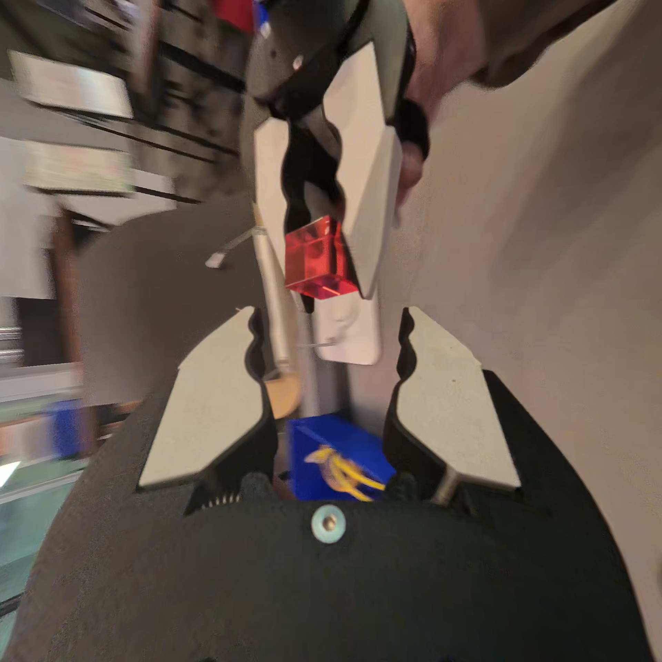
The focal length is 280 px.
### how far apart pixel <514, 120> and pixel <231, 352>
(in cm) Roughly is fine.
40

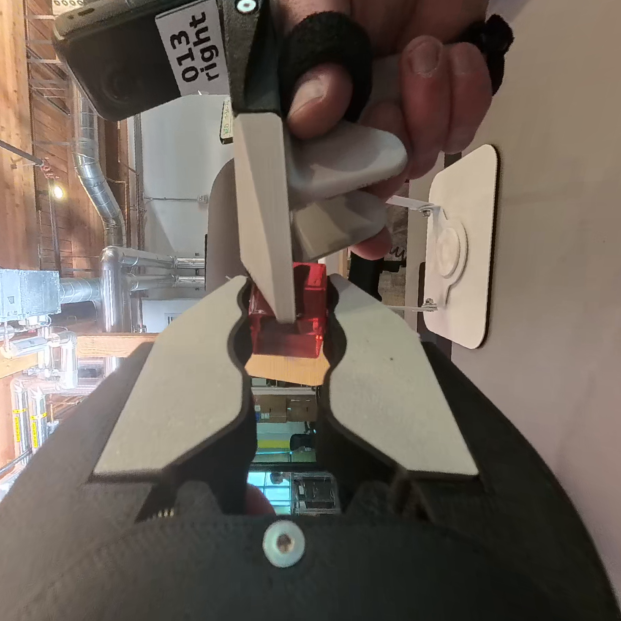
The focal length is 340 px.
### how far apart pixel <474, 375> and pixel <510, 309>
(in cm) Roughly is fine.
10

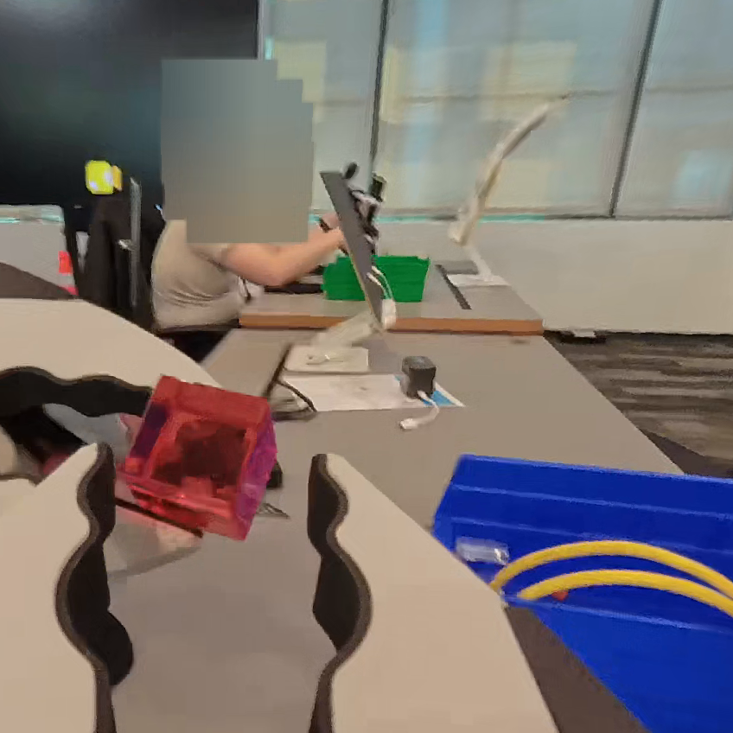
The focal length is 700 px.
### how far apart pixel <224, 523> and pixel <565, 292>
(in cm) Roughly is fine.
525

